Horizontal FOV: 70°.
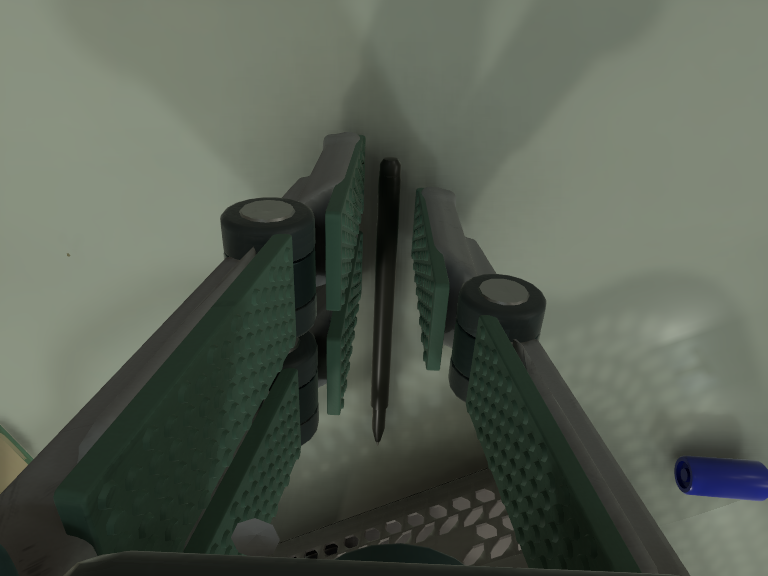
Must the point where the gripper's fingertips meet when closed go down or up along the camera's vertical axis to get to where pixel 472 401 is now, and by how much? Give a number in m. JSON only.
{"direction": "down", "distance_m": 0.039}

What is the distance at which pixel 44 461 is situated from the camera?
65 mm

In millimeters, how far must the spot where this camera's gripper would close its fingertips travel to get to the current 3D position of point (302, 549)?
168

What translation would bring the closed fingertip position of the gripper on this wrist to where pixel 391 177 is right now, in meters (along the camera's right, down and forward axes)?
(0.001, -0.024, 0.005)

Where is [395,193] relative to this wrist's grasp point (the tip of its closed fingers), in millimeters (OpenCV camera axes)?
(3, -19, 8)

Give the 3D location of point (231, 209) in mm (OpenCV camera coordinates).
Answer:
(-33, -17, 117)

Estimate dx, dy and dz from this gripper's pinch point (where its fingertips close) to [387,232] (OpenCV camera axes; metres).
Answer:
(0.000, -0.007, 0.014)

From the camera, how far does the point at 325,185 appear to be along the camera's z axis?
13.4cm

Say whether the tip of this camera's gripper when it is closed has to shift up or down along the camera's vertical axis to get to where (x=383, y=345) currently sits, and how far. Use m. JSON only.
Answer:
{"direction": "down", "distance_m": 0.035}

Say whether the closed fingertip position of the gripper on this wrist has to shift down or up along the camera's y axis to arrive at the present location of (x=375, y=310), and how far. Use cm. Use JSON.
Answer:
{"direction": "down", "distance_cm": 2.1}

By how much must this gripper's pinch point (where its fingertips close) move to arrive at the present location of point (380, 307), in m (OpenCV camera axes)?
(-0.003, 0.020, 0.030)

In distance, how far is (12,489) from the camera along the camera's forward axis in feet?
0.20

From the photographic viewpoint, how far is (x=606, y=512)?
7.6 cm

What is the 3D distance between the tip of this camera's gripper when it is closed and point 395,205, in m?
0.02

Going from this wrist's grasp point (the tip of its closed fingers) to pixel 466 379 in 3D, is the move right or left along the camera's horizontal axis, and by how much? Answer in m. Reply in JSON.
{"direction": "right", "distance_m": 0.018}

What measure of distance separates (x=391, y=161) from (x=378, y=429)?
117 millimetres

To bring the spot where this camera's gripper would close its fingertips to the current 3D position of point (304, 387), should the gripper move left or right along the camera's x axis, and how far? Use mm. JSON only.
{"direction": "left", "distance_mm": 20}

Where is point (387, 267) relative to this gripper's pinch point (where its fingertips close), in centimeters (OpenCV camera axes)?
(0.0, 0.5, 2.1)
